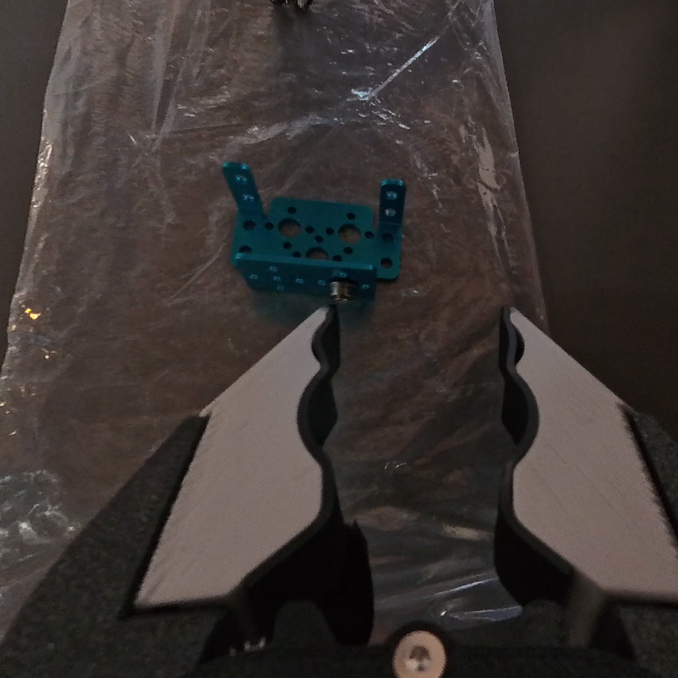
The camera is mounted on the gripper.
**Question:** The blue bracket at pixel [312, 241] and the dark table at pixel [624, 99]: distance in cm? Roughly is fine.
**Answer:** roughly 15 cm

**Question:** Pixel [459, 182] and pixel [35, 643]: distance in cm? Roughly is fine.
**Answer:** roughly 17 cm

**Question:** Pixel [496, 84] and pixel [583, 256]: distance in cm? Roughly is fine.
**Answer:** roughly 9 cm

**Question:** Pixel [153, 443] and pixel [481, 271]: distance in cm? Roughly is fine.
**Answer:** roughly 12 cm

**Question:** How far away does pixel [548, 196] sit from the point where this was shot in cm? Roughly is fine.
**Answer:** roughly 18 cm

